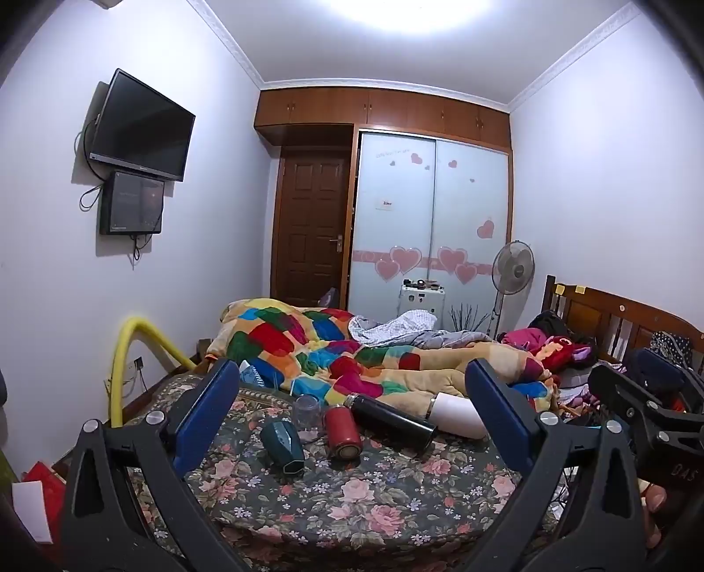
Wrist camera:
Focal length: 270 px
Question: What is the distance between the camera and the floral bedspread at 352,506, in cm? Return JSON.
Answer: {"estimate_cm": 32.5}

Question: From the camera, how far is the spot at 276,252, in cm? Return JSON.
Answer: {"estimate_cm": 306.5}

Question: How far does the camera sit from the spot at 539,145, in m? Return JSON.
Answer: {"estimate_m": 1.631}

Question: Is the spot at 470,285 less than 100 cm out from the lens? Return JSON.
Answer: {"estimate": false}

